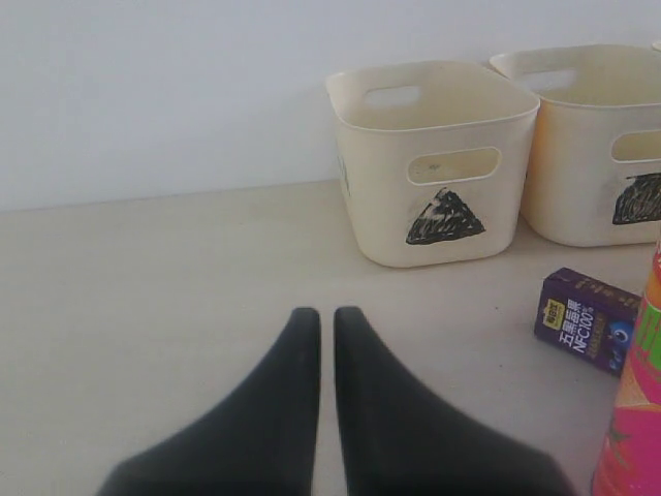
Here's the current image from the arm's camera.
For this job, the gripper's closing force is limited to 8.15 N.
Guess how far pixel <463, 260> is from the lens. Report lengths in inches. It's about 19.7 inches away.
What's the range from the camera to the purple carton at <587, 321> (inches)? Roughly 13.7 inches.
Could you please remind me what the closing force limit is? 8.15 N
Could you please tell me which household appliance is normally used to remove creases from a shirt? A clothes iron
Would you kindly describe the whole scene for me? A pale tabletop stands against a plain, light wall, with cream-coloured bins that have handle cut-outs and black markings towards the back right. A dark purple carton lies on the table in front of them, and a colourful pink, green and orange container is partly visible at the right edge. Two dark gripper fingers reach in from the bottom, and the left side of the table is empty.
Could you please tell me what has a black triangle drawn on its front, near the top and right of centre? It is a cream-coloured open bin with cut-out handles.
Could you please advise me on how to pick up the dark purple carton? Grip it gently by its opposite sides so that the carton isn't crushed.
